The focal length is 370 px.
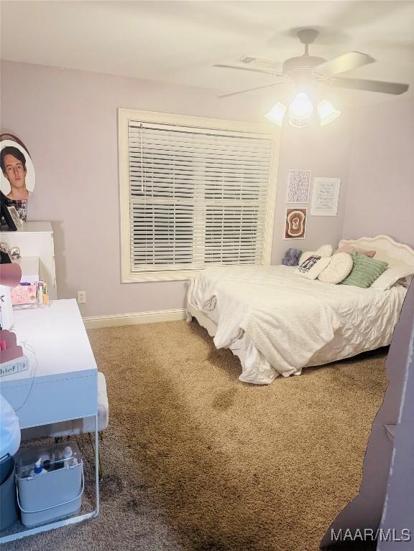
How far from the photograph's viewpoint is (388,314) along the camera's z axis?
319 centimetres

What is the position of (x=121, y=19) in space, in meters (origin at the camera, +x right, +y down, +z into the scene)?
(-0.51, -1.52, 2.22)

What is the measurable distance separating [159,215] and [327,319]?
6.32ft

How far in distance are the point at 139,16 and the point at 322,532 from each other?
281 centimetres

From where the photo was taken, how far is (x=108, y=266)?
3.69 metres

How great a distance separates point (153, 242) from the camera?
3840mm

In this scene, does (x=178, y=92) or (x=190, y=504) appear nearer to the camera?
(x=190, y=504)

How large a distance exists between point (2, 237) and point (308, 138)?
10.7ft

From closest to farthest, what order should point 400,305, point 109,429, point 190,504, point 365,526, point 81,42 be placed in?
point 365,526 < point 190,504 < point 109,429 < point 81,42 < point 400,305

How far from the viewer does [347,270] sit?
3.48 metres

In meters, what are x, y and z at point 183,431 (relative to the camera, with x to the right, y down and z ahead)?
(-0.14, 0.92, 2.21)

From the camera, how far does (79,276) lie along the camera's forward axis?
3.60 meters

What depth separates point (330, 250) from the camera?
3.96m

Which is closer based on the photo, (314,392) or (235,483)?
(235,483)

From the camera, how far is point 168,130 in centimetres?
365

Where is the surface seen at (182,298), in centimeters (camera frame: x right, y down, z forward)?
(-26, 25, 407)

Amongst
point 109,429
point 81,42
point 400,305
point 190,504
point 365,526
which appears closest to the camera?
point 365,526

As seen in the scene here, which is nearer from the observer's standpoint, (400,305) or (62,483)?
(62,483)

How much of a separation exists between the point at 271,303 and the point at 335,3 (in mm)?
1855

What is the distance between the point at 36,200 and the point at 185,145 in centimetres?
151

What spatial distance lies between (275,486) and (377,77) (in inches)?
127

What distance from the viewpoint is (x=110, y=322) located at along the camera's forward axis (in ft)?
12.5

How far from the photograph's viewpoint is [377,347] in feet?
10.7
